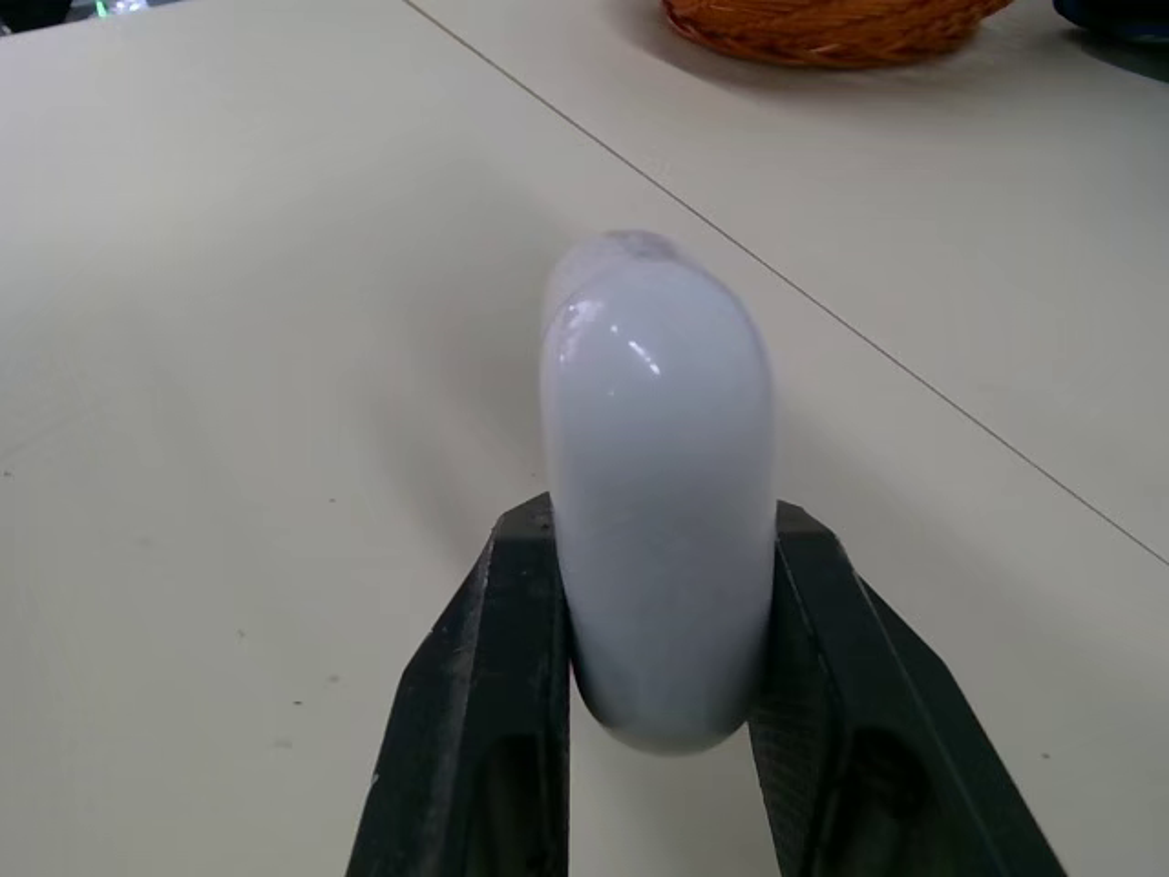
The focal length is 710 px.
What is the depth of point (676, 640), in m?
0.065
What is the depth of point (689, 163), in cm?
32.6
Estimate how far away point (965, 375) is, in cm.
23.2
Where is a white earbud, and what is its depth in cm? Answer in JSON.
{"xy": [654, 375], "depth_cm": 6.2}
